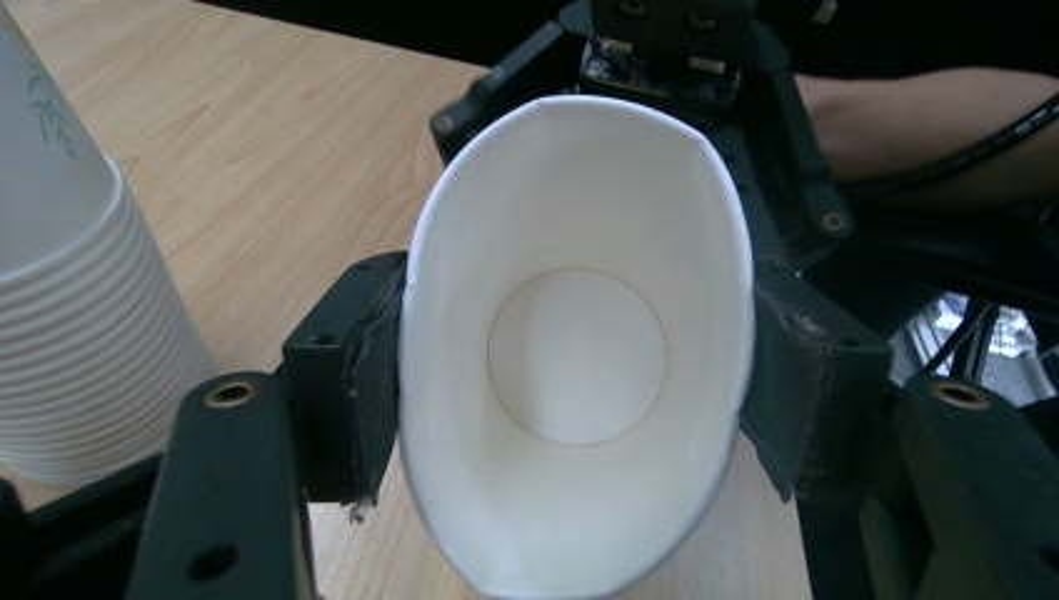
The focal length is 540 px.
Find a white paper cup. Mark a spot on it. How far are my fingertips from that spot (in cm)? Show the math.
Where the fingertips would meet: at (578, 309), depth ≈ 11.2 cm
White paper cup: at (578, 308), depth ≈ 13.4 cm
Forward = object depth - fingertip depth = 13.4 - 11.2 = 2.2 cm
Right of the fingertips ≈ 0.2 cm
Down from the fingertips ≈ 0.0 cm
Straight-line distance = sqrt(forward^2 + right^2 + down^2) = sqrt(2.2^2 + 0.2^2 + 0.0^2) = 2.2 cm
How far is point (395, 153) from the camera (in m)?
0.367
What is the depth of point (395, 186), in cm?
34.3
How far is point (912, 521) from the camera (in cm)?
6.7
